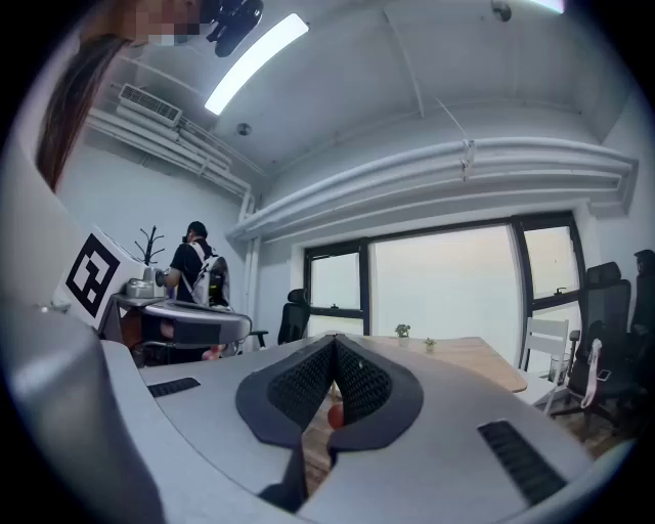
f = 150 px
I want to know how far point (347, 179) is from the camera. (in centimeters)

111.2 centimeters

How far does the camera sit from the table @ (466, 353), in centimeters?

66.7 centimeters

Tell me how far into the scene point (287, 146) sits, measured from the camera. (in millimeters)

1957 millimeters

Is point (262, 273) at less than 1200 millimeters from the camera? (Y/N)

N

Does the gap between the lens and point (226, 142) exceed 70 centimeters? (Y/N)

Y

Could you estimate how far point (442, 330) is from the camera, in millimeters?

1279 millimeters

